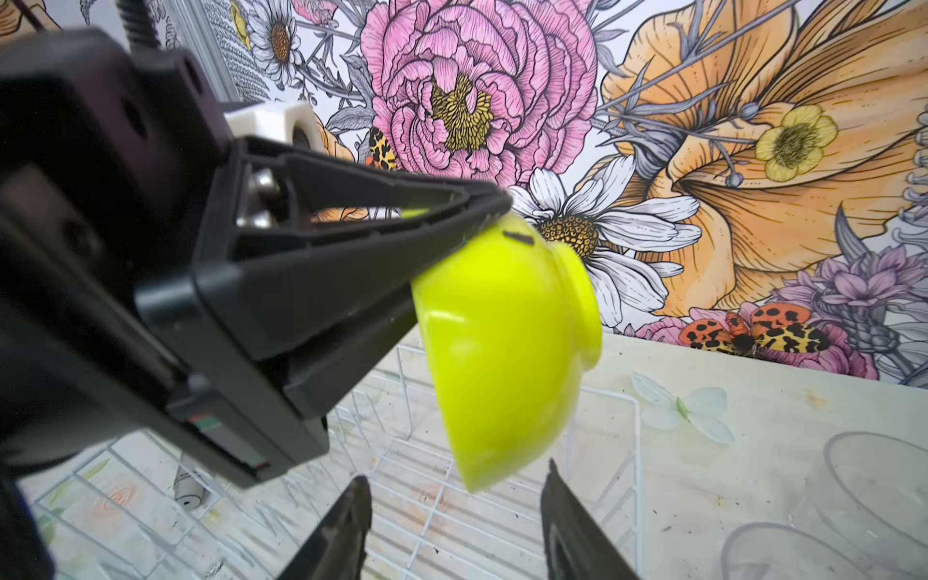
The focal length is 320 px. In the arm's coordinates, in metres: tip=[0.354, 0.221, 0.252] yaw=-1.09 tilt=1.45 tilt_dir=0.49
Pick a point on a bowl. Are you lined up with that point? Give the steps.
Bowl: pixel (501, 361)
Where the gripper would land, going straight down: (450, 493)
Error right in the picture: about 0.017 m
Error up in the picture: about 0.011 m
Picture right, in the arm's axes = (cos(yaw), sin(yaw)) = (cos(-1.09), sin(-1.09)) = (0.462, -0.887)
Picture up, in the arm's axes = (-sin(yaw), cos(yaw)) = (0.887, 0.462)
Move = error right * picture right + error up * picture up = 0.017 * (0.462, -0.887) + 0.011 * (0.887, 0.462) = (0.018, -0.010) m
Target = tip + move = (0.354, 0.221) + (0.018, -0.010) = (0.372, 0.211) m
Distance to move = sqrt(0.018^2 + (-0.010)^2) = 0.021 m
Lined up (within 0.02 m)? 0.021 >= 0.02, so no
